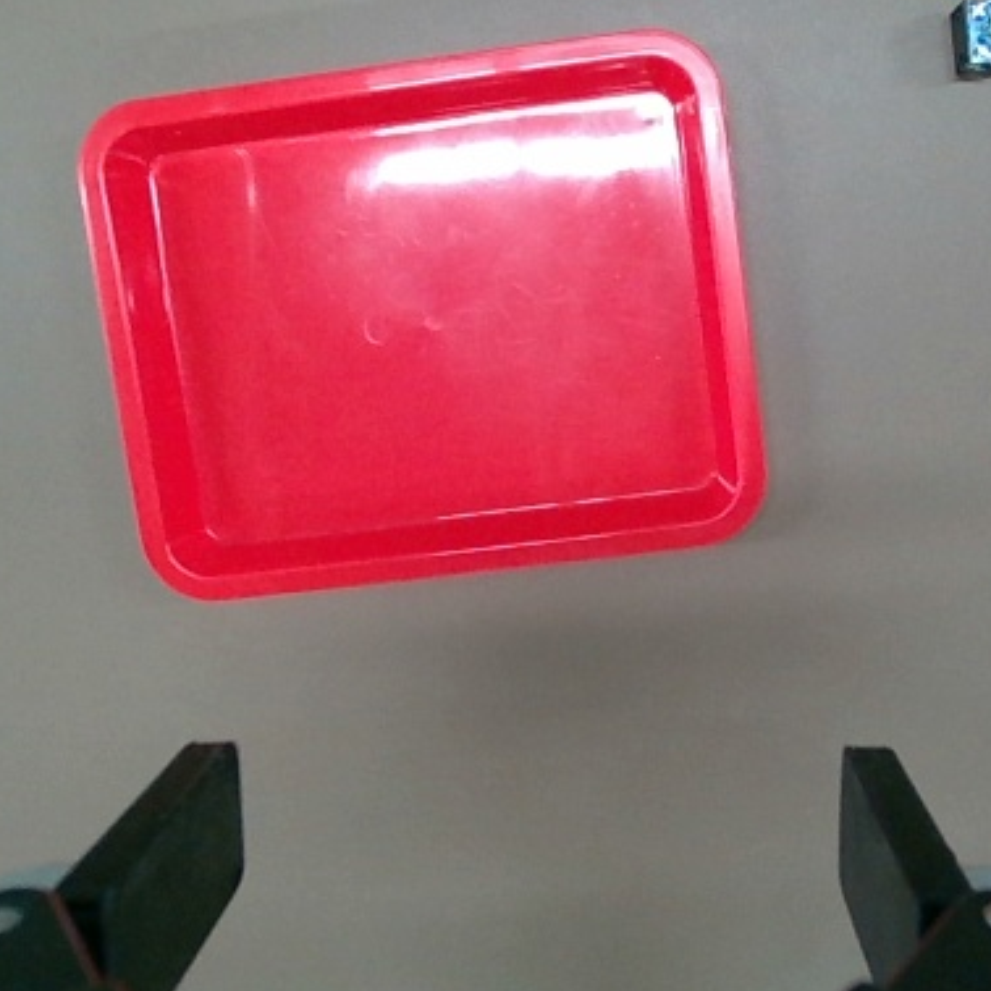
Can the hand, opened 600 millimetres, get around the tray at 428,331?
yep
